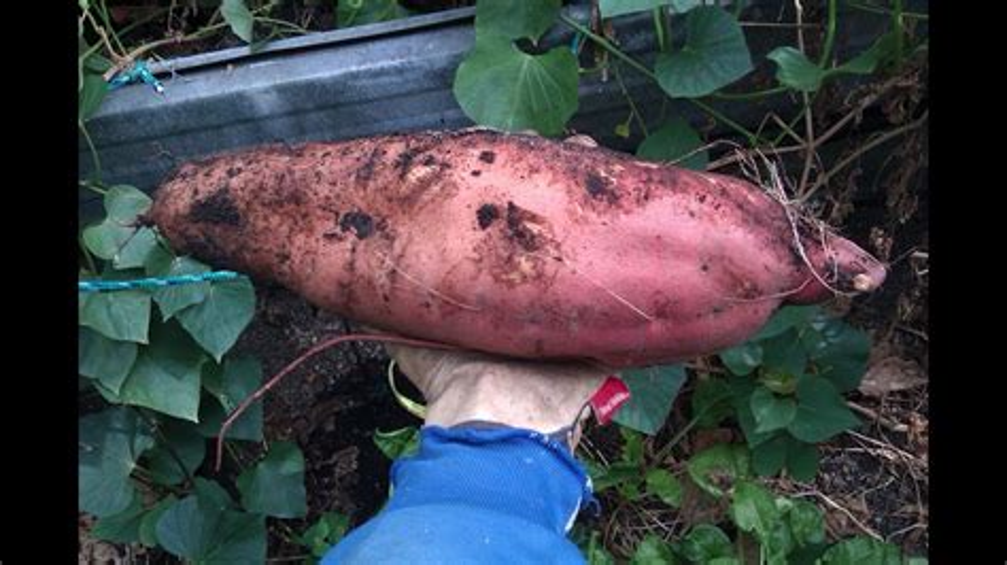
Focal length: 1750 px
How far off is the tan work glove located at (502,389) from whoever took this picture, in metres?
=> about 0.946 m
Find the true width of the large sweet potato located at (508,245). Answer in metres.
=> about 0.114 m
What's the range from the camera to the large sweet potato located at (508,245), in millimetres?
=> about 924 mm
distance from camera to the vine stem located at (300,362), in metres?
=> about 0.995 m
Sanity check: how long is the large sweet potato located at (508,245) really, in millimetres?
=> about 388 mm
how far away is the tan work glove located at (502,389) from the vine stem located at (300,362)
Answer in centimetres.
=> about 12.5 cm
